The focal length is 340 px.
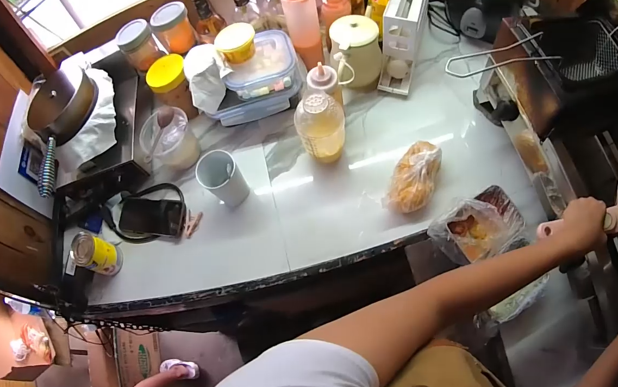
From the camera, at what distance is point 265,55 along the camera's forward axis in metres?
0.68

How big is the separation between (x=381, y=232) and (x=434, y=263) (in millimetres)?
117

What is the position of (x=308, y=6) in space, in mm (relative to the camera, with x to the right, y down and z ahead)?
(0, -395, 637)

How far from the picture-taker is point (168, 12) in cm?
62.4

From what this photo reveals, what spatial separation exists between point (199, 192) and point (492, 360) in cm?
66.9

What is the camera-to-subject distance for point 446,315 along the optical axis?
1.098 ft

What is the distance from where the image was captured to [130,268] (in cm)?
64.2

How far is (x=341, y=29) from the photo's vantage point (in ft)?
2.04

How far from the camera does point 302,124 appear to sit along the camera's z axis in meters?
0.56

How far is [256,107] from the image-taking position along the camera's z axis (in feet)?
2.19

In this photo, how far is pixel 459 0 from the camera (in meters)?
0.67

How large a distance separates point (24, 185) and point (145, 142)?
36.2 centimetres

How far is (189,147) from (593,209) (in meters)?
0.73

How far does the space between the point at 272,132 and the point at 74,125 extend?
43.5 centimetres

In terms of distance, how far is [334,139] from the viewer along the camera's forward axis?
1.929 feet

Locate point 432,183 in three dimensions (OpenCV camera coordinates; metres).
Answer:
(0.225, -0.014, 0.586)

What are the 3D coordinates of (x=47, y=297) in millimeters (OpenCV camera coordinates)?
(-605, 273, 586)
